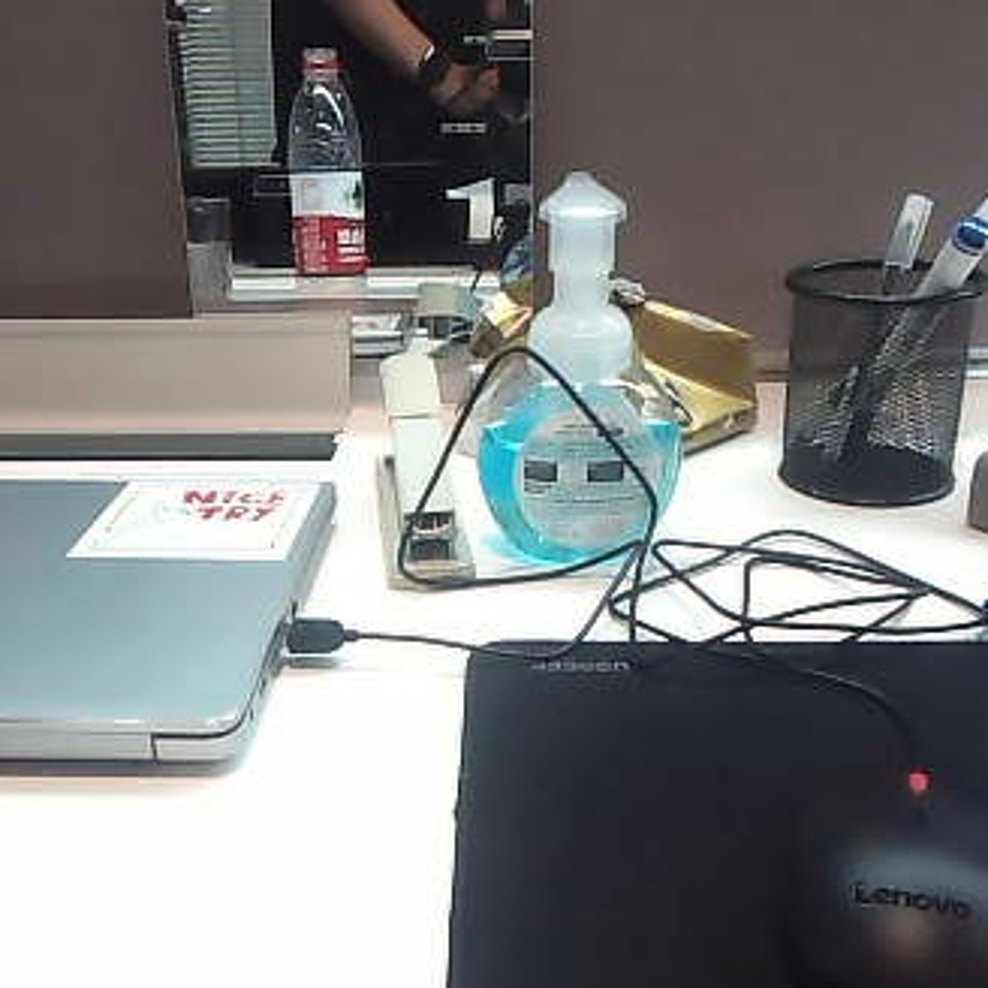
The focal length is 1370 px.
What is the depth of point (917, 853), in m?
0.348
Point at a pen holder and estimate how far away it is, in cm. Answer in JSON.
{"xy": [881, 384], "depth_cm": 63.0}
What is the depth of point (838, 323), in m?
0.626
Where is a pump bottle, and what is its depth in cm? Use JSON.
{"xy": [579, 441], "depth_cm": 56.8}
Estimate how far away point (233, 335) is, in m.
0.786
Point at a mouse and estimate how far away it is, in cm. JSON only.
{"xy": [911, 902], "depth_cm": 33.4}
